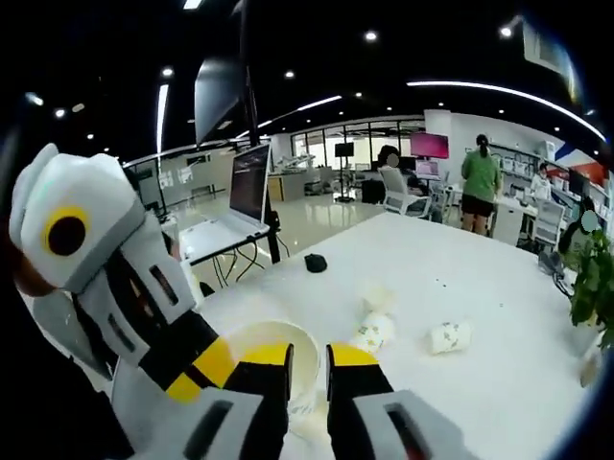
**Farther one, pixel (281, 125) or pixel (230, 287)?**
pixel (281, 125)

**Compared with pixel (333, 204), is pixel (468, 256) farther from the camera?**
no

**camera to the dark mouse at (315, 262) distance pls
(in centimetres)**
63

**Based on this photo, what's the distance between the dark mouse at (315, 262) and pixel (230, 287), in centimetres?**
28

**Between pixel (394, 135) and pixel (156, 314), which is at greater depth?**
pixel (394, 135)

